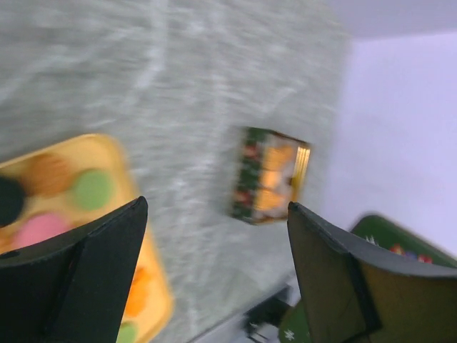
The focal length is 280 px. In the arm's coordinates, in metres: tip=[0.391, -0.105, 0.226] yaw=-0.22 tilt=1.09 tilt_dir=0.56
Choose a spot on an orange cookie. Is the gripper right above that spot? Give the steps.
Orange cookie: at (48, 175)
Spot straight below the gripper: (56, 165)
Offset right in the image ≈ -0.008 m
Offset up in the image ≈ -0.008 m
Image right, in the arm's axes = (cos(yaw), sin(yaw)) = (cos(-0.22), sin(-0.22)) = (0.976, -0.218)
Image up, in the arm's axes = (-sin(yaw), cos(yaw)) = (0.218, 0.976)
Move = offset right × image right + offset up × image up = -0.008 × (0.976, -0.218) + (-0.008) × (0.218, 0.976) = (-0.010, -0.006) m
New position = tip + move = (0.391, -0.105) + (-0.010, -0.006) = (0.381, -0.111) m
Length of the move = √((-0.010)² + (-0.006)²) = 0.012 m
Lined up (within 0.02 m)? 0.012 < 0.02, so yes
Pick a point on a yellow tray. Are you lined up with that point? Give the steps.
Yellow tray: at (88, 151)
Spot straight below the gripper: (56, 165)
Offset right in the image ≈ 0.034 m
Offset up in the image ≈ 0.010 m
Image right, in the arm's axes = (cos(yaw), sin(yaw)) = (cos(-0.22), sin(-0.22)) = (0.976, -0.218)
Image up, in the arm's axes = (-sin(yaw), cos(yaw)) = (0.218, 0.976)
Move = offset right × image right + offset up × image up = 0.034 × (0.976, -0.218) + 0.010 × (0.218, 0.976) = (0.035, 0.002) m
New position = tip + move = (0.391, -0.105) + (0.035, 0.002) = (0.426, -0.103) m
Length of the move = √(0.035² + 0.002²) = 0.035 m
Lined up (within 0.02 m)? 0.035 ≥ 0.02, so no
